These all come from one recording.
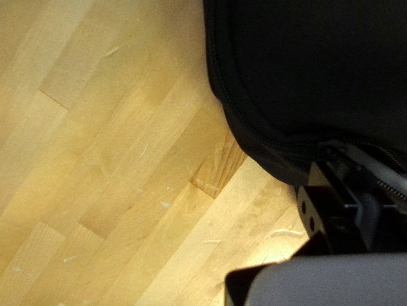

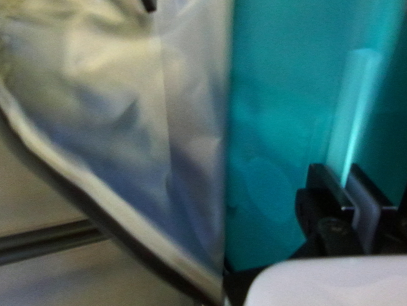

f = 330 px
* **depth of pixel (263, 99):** 200 millimetres
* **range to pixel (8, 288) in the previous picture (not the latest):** 287 millimetres
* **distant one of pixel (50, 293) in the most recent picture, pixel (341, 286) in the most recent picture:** Pixel (50, 293) in the most recent picture
